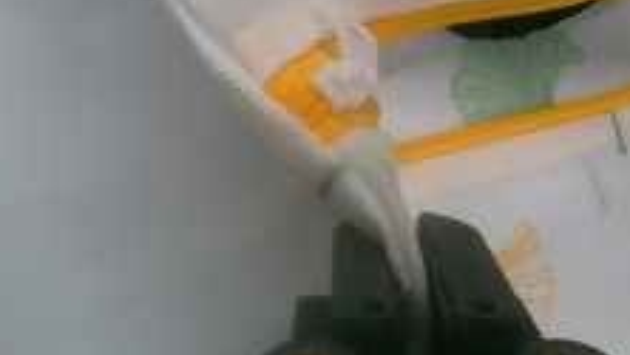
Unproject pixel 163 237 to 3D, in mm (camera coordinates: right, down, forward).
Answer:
(-31, 13, 129)

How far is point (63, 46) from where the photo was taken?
0.130 metres

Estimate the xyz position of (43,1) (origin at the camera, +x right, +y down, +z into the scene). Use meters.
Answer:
(-0.055, -0.036, 0.132)

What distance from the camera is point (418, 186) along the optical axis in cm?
15.6

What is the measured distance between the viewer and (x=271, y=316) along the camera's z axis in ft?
0.435

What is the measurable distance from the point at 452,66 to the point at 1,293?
12.2 cm

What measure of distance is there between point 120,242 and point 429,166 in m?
0.079

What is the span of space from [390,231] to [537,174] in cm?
9.3

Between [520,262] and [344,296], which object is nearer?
[344,296]

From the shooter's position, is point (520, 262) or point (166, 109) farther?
point (520, 262)

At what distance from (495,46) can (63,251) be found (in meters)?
0.125

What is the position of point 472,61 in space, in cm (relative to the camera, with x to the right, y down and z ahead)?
(4.4, -3.2, 17.2)

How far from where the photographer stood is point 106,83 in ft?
0.432

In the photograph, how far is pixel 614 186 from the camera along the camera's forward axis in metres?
0.179

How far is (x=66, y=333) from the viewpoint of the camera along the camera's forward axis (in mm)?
117

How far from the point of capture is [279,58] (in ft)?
0.330

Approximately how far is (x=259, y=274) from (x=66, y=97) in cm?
5.3

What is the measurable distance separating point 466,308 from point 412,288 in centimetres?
1.4

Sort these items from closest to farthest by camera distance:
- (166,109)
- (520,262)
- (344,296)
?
(344,296), (166,109), (520,262)

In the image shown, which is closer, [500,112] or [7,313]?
[7,313]

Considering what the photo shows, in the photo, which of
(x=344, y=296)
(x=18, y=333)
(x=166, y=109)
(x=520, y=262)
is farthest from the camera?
(x=520, y=262)

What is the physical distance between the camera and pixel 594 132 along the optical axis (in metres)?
0.183

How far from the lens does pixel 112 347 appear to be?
12.0 cm
